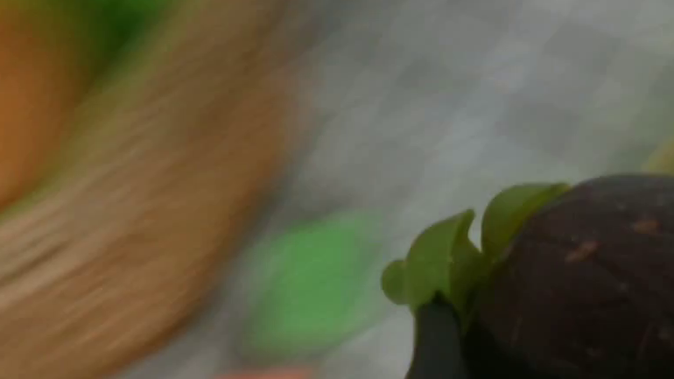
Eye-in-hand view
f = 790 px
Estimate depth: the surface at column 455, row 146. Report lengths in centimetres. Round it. 33 centimetres
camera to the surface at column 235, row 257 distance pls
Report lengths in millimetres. 324 millimetres
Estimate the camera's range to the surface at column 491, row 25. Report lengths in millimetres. 343 millimetres
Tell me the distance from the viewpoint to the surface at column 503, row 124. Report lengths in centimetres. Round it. 33 centimetres
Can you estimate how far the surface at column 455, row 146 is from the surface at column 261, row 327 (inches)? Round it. 4 inches
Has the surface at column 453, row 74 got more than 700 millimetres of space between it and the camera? no
